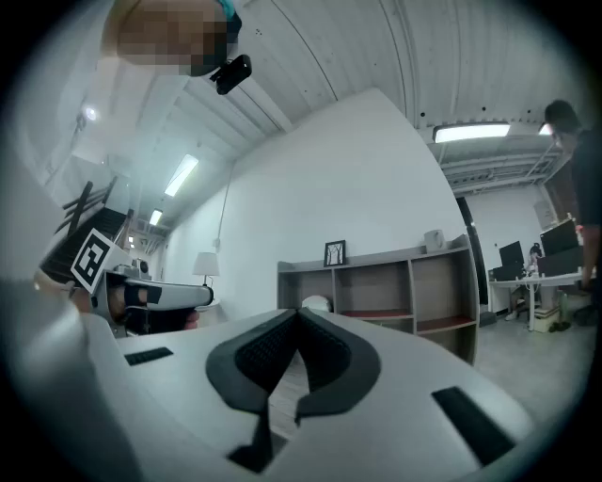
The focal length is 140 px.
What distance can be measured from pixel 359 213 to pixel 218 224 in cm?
161.2

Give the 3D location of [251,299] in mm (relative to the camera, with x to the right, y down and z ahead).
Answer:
(-367, 466, 1001)

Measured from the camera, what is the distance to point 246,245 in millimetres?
1195

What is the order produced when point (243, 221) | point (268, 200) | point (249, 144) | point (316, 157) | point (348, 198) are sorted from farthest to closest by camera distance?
point (249, 144)
point (243, 221)
point (268, 200)
point (316, 157)
point (348, 198)

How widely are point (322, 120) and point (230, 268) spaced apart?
169.2 cm

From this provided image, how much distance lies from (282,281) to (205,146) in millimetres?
2179

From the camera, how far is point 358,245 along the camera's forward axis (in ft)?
2.290

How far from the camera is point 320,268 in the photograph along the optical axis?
2.094 feet

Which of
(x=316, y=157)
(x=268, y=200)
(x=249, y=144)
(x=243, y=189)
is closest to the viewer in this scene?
(x=316, y=157)

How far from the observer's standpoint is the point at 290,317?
0.096 metres

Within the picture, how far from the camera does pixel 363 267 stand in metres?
0.653

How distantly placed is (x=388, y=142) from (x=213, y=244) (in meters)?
1.903

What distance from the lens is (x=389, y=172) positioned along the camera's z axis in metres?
0.696

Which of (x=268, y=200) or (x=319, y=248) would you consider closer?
(x=319, y=248)

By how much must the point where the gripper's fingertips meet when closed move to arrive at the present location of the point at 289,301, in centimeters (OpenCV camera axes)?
(-5.5, 31.3, 67.5)

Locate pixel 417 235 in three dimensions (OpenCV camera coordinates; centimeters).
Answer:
(54.6, -1.2, 55.3)

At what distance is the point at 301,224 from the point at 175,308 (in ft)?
2.773

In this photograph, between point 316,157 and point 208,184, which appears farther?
point 208,184

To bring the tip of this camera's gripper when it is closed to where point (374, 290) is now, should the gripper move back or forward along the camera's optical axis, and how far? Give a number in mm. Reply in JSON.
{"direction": "forward", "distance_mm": 491}

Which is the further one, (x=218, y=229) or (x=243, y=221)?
(x=218, y=229)

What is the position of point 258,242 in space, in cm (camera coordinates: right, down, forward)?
(-33.7, 3.2, 112.2)

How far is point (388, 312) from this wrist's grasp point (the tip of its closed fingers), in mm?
607

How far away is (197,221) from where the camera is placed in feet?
7.142

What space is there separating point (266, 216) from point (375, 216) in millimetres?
822

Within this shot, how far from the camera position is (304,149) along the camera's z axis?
1150mm

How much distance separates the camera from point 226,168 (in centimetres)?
207.7

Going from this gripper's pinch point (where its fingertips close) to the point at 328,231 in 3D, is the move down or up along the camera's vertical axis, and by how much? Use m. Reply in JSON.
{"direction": "up", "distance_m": 0.096}
